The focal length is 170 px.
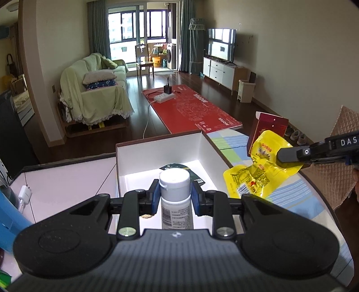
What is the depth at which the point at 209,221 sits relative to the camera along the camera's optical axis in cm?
36.4

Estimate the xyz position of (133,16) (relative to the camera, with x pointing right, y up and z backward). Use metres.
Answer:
(-1.238, 3.596, -3.638)

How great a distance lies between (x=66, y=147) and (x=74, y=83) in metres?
0.779

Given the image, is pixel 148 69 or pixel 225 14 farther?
pixel 148 69

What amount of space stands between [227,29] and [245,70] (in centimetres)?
105.8

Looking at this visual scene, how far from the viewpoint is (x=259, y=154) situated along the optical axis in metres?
0.209

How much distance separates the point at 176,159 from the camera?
0.510 m

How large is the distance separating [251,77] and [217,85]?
1004 millimetres

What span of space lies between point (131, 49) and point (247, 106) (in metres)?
3.608

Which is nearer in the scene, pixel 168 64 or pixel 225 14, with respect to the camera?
pixel 225 14

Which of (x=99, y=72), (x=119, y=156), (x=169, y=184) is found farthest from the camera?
(x=99, y=72)

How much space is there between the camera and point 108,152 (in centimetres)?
171.3

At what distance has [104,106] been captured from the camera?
1.821m

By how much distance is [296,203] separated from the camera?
0.383 meters

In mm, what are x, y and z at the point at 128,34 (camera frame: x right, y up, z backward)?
(-1396, 3107, -3952)

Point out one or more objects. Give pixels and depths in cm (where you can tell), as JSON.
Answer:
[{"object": "yellow packet", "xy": [253, 177], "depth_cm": 20.7}, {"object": "dark green packet", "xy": [193, 174]}, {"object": "open white box", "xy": [157, 148], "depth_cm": 46.0}, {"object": "small brown crumb", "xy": [146, 216]}, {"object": "white bottle", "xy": [176, 202], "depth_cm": 12.6}, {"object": "white charger", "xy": [24, 193]}]

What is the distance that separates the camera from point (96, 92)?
5.581ft

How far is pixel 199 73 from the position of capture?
4.325 m
